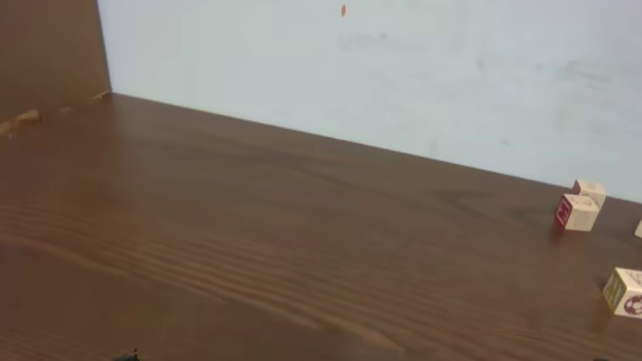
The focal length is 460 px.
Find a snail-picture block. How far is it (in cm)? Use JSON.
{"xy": [632, 293], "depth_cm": 37.2}
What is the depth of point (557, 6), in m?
0.497
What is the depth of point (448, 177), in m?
0.578
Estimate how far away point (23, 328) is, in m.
0.304
